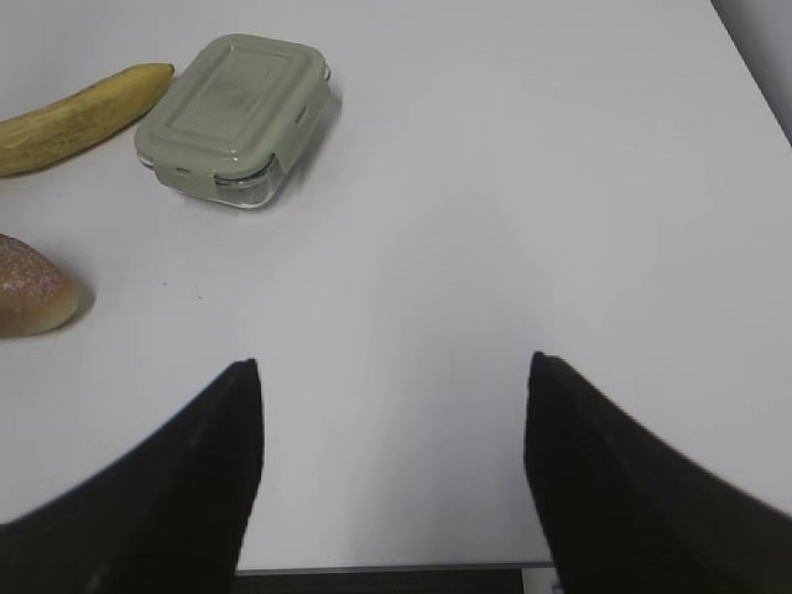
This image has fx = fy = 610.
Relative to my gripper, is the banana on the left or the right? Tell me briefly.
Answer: Left!
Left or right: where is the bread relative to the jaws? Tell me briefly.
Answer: From what I can see, left.
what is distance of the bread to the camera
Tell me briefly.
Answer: Approximately 36.6 centimetres.
